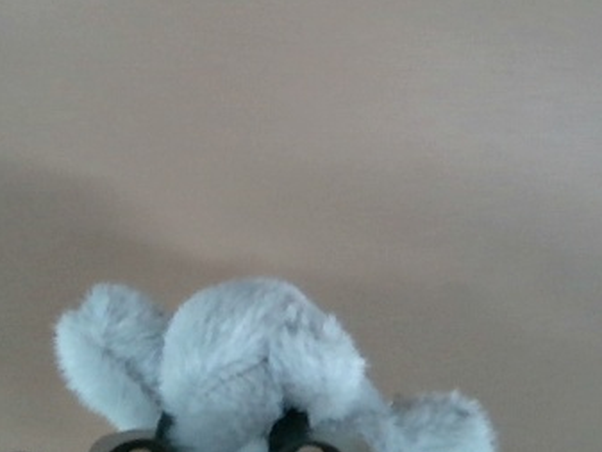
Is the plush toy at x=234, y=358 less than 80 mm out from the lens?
No.
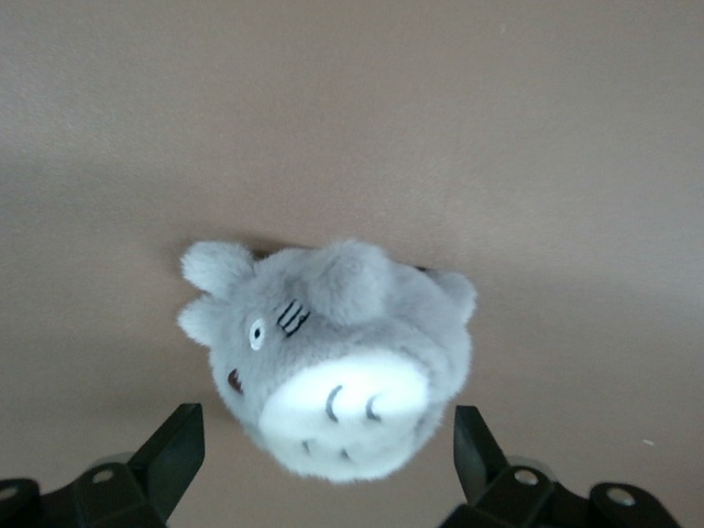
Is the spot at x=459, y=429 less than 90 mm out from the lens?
No.
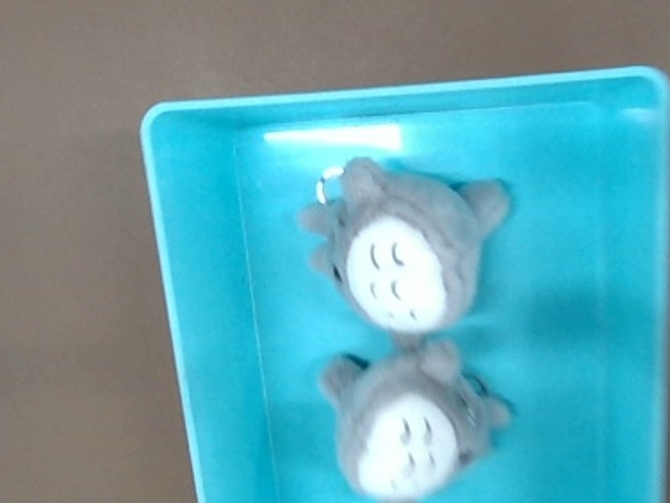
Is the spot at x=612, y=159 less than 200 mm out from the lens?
No.
